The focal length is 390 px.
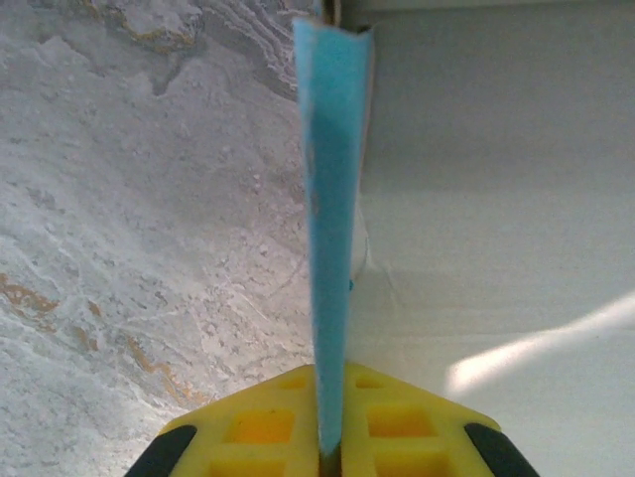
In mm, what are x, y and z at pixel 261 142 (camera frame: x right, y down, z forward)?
(-16, -25, 103)

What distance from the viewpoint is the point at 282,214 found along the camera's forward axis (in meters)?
0.106

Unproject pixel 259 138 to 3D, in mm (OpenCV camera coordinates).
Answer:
(-17, -26, 102)

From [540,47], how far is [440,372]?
3.61 inches

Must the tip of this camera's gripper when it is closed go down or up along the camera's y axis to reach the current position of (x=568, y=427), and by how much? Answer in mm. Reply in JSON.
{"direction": "down", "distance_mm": 22}

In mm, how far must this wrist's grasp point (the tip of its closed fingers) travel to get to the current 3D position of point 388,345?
26

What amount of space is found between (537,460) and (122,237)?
0.140 m

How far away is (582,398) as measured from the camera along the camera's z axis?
115 mm

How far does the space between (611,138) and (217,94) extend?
0.105m

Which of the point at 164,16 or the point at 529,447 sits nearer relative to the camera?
the point at 164,16

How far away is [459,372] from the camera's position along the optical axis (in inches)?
4.47

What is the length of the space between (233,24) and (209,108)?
2.2 cm

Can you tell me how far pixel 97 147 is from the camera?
0.102m

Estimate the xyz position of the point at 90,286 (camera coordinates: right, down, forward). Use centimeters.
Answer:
(-6.5, 1.3, 10.9)

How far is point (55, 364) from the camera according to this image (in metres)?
0.112

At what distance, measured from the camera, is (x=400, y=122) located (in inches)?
4.00

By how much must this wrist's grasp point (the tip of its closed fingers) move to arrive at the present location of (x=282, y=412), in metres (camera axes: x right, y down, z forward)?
(-0.008, -0.004, -0.023)

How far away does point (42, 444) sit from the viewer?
11.7cm

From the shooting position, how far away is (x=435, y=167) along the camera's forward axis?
103 mm

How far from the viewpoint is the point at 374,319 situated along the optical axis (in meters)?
0.111

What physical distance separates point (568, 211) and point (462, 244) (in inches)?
1.17

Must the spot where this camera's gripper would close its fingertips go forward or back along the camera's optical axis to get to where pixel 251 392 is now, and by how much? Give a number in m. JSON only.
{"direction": "back", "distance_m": 0.018}
